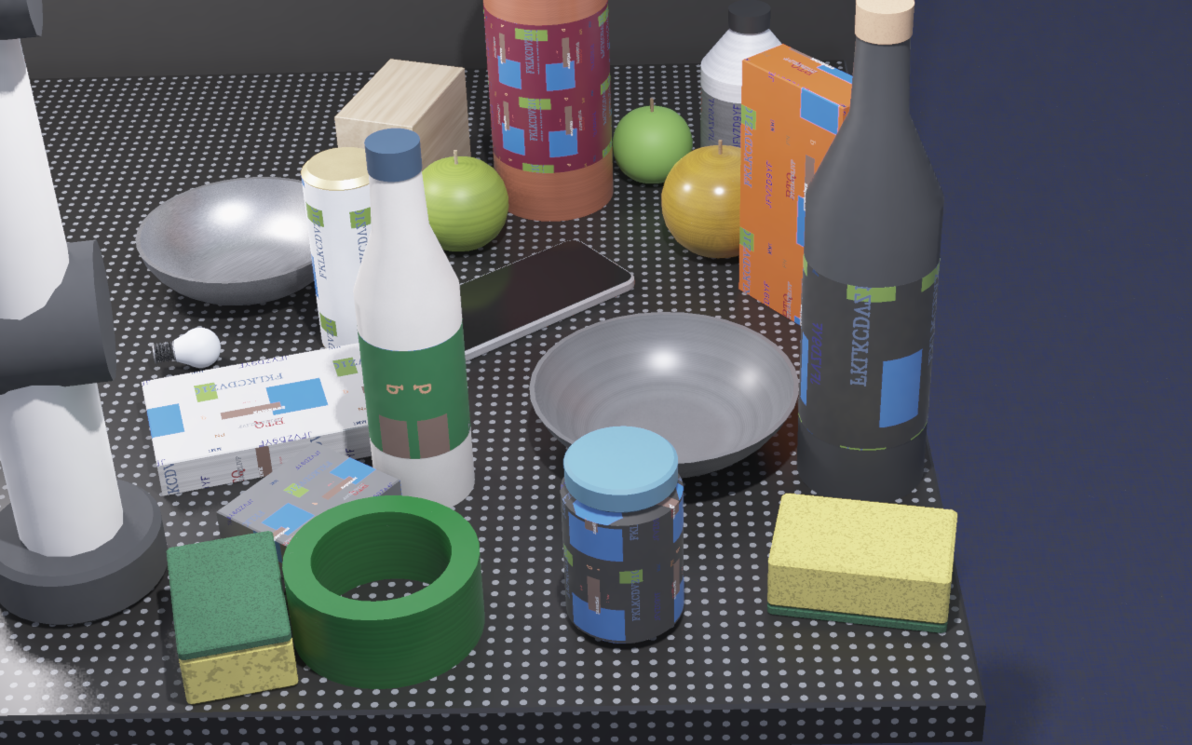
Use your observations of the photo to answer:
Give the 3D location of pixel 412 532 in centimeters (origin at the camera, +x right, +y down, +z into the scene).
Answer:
(-10.2, 8.9, 112.0)

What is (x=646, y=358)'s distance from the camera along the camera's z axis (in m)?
1.290

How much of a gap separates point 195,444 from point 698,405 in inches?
12.27

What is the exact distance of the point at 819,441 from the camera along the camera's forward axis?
117.5cm

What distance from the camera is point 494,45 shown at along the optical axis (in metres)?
1.418

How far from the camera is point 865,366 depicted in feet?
3.708

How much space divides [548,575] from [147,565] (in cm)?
22.4

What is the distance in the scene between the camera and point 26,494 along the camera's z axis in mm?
1090

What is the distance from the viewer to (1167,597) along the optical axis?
7.004 ft

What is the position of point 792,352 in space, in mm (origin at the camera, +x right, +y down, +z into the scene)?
(129, -13, 1322)

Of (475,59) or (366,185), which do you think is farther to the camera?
(475,59)

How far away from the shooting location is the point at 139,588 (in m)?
1.124

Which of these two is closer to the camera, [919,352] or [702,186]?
[919,352]

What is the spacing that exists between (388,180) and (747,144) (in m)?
0.320

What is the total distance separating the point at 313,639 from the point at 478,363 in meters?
0.305

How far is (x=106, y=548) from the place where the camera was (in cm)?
111.6
